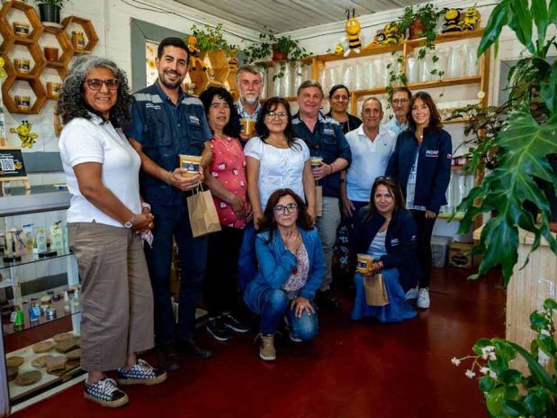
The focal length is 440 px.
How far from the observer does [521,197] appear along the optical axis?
102 centimetres

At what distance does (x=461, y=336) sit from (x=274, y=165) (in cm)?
158

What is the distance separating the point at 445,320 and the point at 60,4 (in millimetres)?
3926

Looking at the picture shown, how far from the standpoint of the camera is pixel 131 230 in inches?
80.1

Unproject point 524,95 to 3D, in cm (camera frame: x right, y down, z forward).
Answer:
(80, -37, 144)

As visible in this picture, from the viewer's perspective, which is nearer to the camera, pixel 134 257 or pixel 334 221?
pixel 134 257

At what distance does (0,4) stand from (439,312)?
4.08 metres

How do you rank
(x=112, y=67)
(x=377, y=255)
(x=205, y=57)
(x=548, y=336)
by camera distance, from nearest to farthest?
(x=548, y=336), (x=112, y=67), (x=377, y=255), (x=205, y=57)

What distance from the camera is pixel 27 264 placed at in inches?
85.6

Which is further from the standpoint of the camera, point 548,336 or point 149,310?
point 149,310

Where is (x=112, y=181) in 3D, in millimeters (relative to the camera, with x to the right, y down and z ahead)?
(-719, -119, 1913)

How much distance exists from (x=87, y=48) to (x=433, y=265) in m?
3.94

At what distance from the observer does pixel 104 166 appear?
6.18ft

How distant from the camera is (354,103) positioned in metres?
5.22

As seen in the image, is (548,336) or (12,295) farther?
(12,295)

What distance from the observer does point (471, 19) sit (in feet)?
14.5

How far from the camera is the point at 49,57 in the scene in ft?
12.2

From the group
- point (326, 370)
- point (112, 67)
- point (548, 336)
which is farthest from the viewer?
point (326, 370)

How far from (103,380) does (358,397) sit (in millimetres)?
1199

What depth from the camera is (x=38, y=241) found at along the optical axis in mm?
2262

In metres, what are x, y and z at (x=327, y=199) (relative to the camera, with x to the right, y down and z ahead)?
(0.35, -0.07, 3.21)

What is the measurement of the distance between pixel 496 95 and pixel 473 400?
11.1 ft

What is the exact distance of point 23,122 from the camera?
359cm
